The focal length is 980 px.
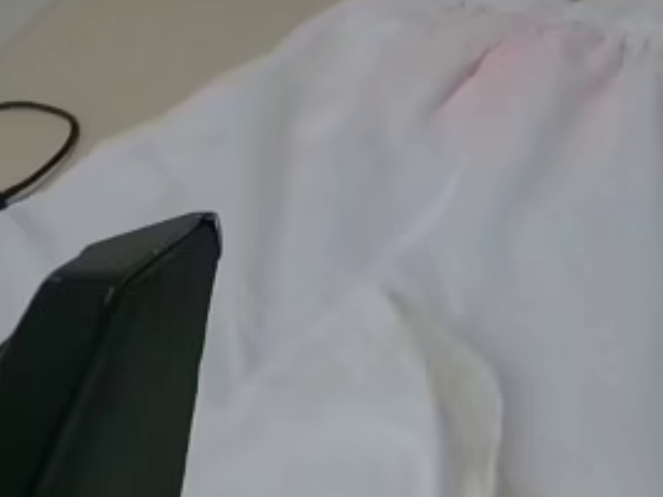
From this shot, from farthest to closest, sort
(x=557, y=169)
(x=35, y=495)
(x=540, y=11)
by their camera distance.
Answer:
(x=540, y=11) → (x=557, y=169) → (x=35, y=495)

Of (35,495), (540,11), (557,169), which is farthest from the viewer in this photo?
(540,11)

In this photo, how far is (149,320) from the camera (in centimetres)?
8.3

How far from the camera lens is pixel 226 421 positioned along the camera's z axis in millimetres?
352

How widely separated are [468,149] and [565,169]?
0.163ft

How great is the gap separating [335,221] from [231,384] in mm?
81

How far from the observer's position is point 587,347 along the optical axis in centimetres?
29.3

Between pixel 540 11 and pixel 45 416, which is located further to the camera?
pixel 540 11

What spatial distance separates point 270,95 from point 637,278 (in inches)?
9.64

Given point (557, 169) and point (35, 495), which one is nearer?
point (35, 495)

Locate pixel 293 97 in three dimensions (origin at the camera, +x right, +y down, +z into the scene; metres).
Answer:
(-0.019, -0.076, 0.486)

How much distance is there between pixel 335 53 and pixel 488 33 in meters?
0.082

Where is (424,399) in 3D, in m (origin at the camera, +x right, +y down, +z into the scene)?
(0.030, 0.048, 0.313)

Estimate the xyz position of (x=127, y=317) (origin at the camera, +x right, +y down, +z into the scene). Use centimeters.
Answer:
(-1.6, 0.5, 7.8)

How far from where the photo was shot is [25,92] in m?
0.696

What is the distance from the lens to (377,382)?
1.075 feet

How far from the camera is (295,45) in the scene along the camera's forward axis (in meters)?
0.510

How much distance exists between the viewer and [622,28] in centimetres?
40.6

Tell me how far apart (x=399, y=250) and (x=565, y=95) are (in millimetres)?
94

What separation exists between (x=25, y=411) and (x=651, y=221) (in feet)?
0.902

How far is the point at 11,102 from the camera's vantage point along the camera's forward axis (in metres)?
0.688

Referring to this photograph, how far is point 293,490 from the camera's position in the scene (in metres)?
0.313
